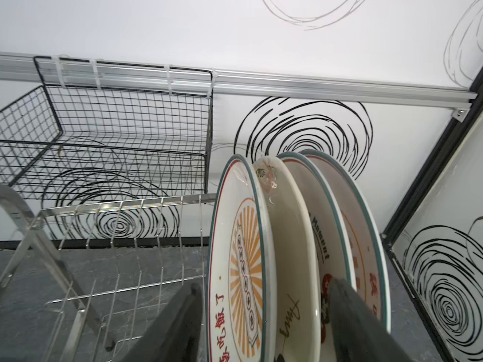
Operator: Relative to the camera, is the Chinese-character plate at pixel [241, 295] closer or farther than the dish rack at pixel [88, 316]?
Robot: Closer
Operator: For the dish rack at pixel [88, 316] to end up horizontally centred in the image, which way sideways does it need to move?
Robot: Right
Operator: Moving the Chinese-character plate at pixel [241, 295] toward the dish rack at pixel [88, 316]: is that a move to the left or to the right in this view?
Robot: Left
